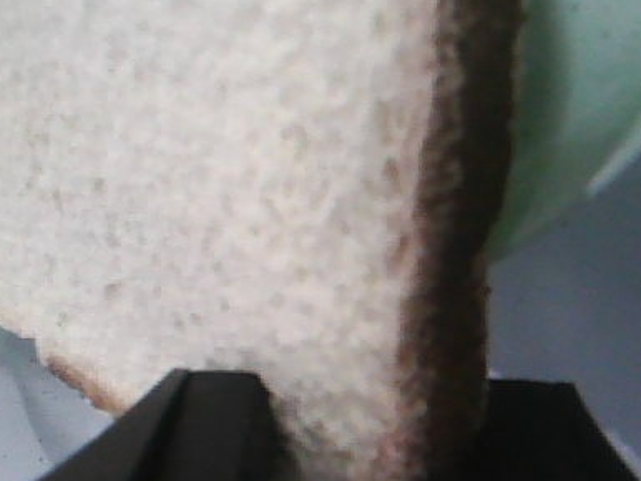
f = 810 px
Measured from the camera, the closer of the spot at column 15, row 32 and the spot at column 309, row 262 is the spot at column 309, row 262.
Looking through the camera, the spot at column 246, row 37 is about 9.5 cm away.
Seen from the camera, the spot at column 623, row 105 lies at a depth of 10.4 cm.
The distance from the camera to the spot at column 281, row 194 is 9.9 cm.
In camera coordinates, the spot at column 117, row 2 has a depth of 11.1 cm.
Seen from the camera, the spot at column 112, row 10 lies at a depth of 11.2 cm.
